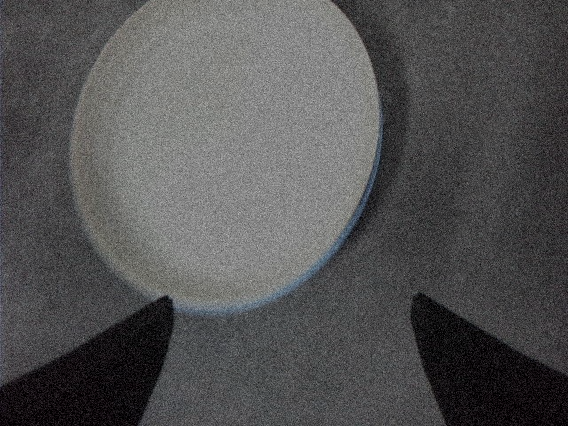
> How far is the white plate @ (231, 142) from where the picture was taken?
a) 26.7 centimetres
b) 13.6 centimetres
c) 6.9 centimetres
a
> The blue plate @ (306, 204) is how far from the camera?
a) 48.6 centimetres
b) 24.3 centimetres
b
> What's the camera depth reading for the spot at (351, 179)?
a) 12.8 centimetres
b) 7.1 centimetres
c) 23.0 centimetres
c
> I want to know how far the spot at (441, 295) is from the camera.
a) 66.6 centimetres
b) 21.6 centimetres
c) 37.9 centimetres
b
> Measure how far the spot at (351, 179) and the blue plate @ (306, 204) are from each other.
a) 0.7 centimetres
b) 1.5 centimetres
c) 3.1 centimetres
c
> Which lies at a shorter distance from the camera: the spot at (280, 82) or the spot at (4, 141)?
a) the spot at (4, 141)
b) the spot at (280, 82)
b
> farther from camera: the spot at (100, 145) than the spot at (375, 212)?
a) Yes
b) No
a
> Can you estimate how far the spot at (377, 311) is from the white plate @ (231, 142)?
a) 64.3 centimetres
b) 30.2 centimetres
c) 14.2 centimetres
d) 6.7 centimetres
c
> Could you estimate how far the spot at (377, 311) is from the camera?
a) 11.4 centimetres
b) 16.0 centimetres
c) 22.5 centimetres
c
